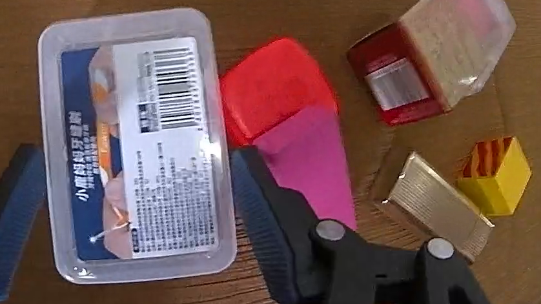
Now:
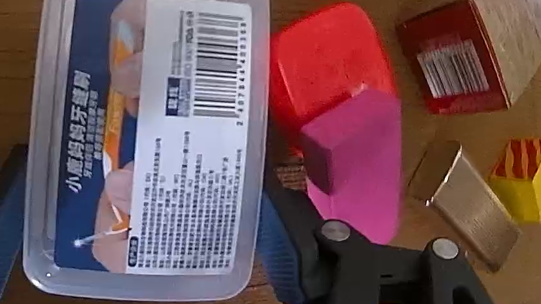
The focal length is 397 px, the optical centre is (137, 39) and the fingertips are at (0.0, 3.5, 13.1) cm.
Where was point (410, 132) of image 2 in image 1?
[366, 142]
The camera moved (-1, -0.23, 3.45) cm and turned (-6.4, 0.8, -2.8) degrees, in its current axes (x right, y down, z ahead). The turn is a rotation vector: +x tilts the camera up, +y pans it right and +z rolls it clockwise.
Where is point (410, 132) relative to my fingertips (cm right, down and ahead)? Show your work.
Match in image 1: (366, 142)
Lens distortion: too large to triangulate
Depth ≈ 13.8 cm
Right of the camera ≈ 11.8 cm
Down from the camera ≈ 4.0 cm
Offset = (right, down, depth) − fingertips = (11.8, 4.0, 13.8) − (0.0, 3.5, 13.1) = (11.8, 0.5, 0.7) cm
Between the fingers? no
